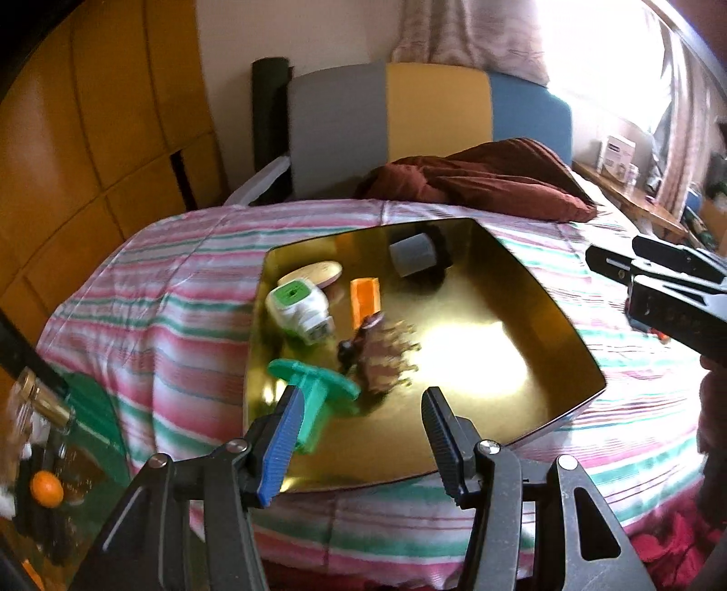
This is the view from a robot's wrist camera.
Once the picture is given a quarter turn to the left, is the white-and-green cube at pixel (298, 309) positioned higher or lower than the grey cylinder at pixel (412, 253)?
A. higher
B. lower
B. lower
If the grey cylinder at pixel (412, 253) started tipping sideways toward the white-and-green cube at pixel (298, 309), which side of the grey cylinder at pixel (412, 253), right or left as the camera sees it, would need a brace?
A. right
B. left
B. left
